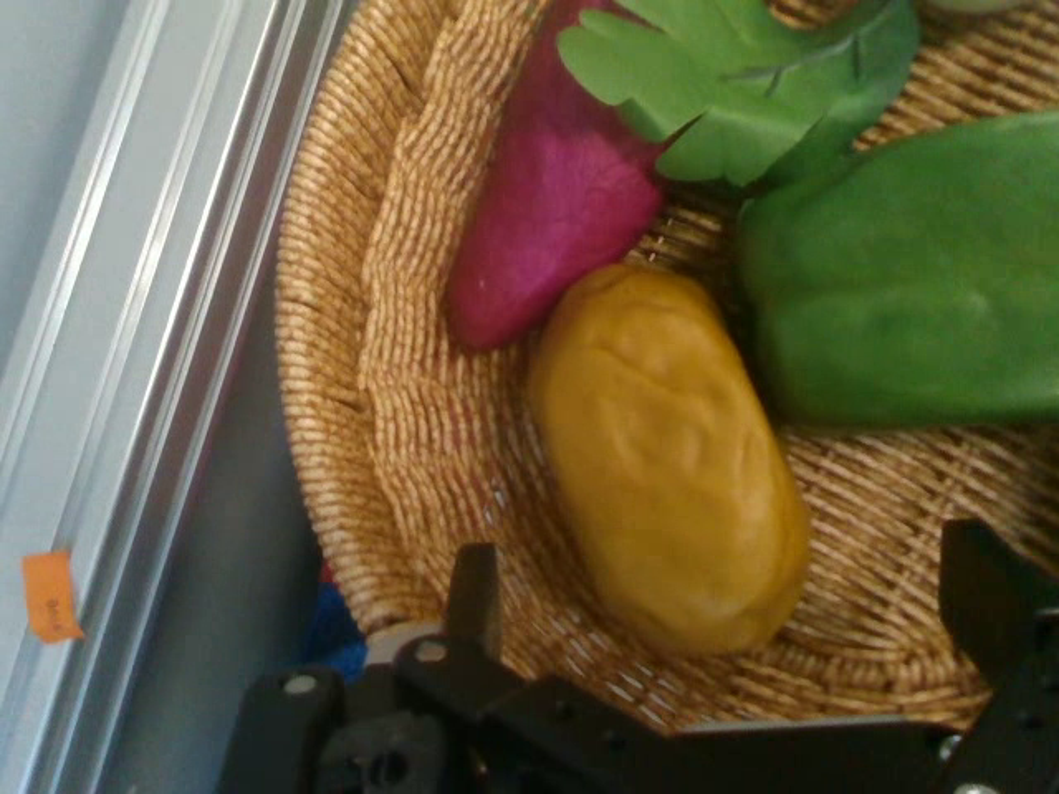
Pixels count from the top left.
[INFO] bigger of the yellow-brown potato near <670, 455> and the small orange tag near <52, 597>: The yellow-brown potato.
[INFO] closest to lens, the metal rail near <151, 366> or the yellow-brown potato near <670, 455>: The yellow-brown potato.
[INFO] estimated depth of the small orange tag near <52, 597>: 36.6 centimetres.
[INFO] the yellow-brown potato near <670, 455> measured width: 4.7 centimetres.
[INFO] the green leaf near <743, 85> camera range: 23.1 centimetres.
[INFO] estimated width of the small orange tag near <52, 597>: 1.8 centimetres.
